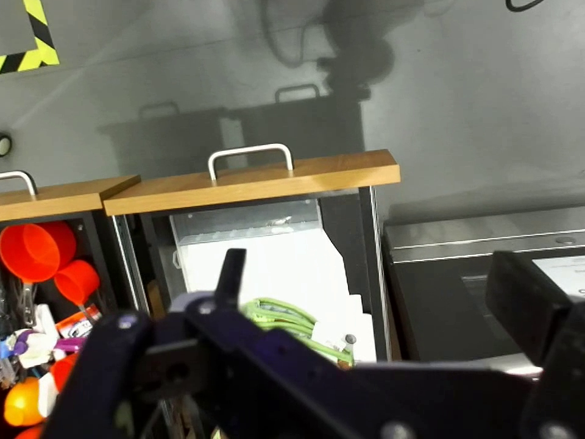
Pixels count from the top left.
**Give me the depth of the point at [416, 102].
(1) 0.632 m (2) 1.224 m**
2

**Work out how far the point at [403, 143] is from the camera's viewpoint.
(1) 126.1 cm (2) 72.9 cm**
1

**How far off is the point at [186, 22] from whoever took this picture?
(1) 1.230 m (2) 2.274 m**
1

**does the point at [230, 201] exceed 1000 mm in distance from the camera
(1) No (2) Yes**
1

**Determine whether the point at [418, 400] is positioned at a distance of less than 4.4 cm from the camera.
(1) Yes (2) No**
2

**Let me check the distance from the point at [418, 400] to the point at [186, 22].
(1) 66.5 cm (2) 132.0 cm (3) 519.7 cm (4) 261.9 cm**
2

